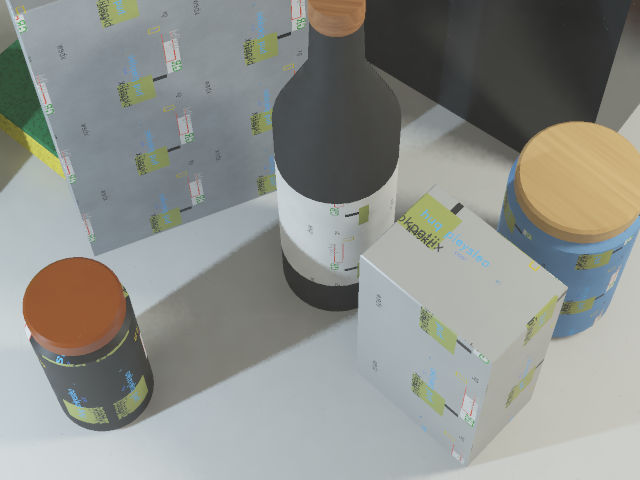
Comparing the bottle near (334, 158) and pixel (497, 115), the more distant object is pixel (497, 115).
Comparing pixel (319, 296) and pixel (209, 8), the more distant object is pixel (319, 296).
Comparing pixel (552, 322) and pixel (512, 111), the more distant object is pixel (512, 111).
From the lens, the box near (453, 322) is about 76.4 cm away.
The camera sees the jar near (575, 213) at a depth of 82.1 cm.
